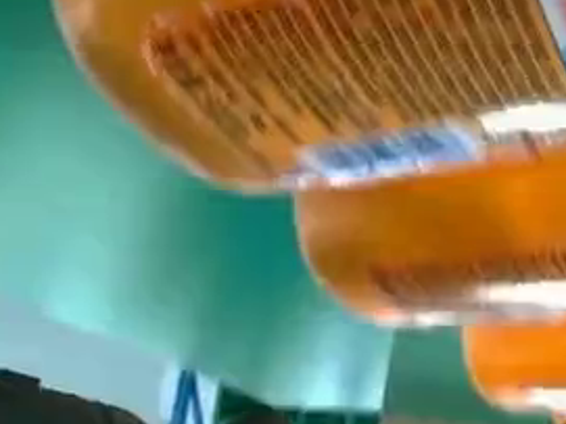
Input: I'd like the distance from the camera to pixel (15, 57). Measure in cm.
Output: 29.3 cm
Input: Which of pixel (40, 61) and pixel (408, 399) is the camera farther from?
Output: pixel (408, 399)
Input: Depth of pixel (552, 268) from the viewer in cm?
Output: 20.7 cm
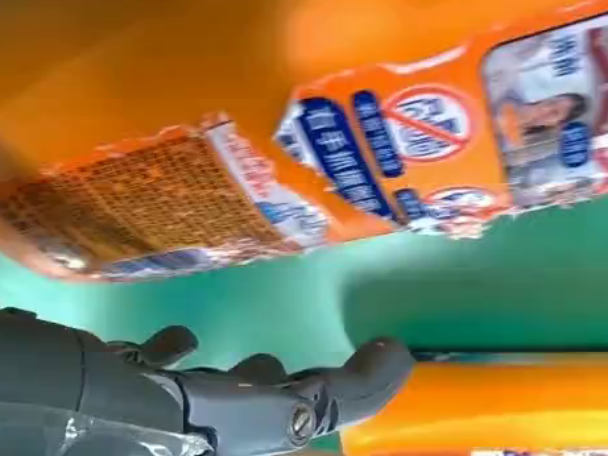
Input: I'd like the distance from the camera to pixel (540, 343). Measure in cm.
Output: 33.8 cm
Input: Which of pixel (598, 219) and pixel (571, 454) is the camera farther from?
Output: pixel (571, 454)
Input: Depth of pixel (406, 319) from the viewer in cm?
Output: 32.8 cm
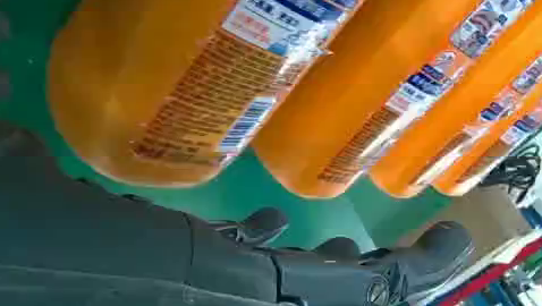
Input: I'd like the distance from the camera to pixel (497, 109). Measure in cm.
Output: 34.3 cm
Input: Which of pixel (270, 155) and pixel (399, 22) is the camera farther from?
Output: pixel (270, 155)
Input: Depth of pixel (40, 60) from the viewer in cm?
Output: 21.8 cm
